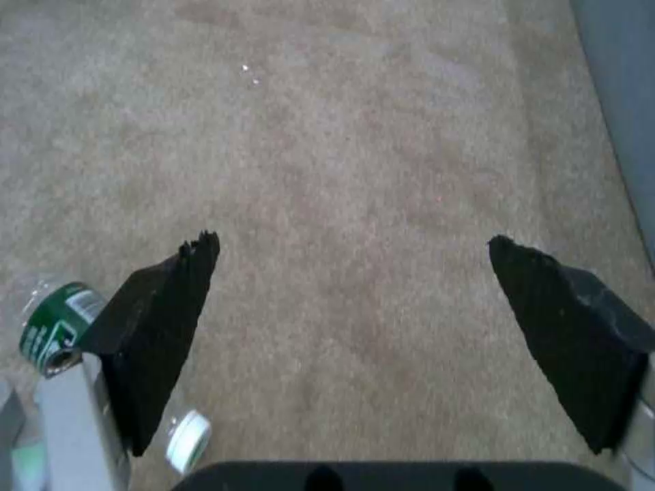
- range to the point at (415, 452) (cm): 28.2
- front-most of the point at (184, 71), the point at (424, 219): point at (424, 219)
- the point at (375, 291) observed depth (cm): 35.0
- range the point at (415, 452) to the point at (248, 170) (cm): 30.1
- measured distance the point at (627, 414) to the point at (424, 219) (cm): 33.2
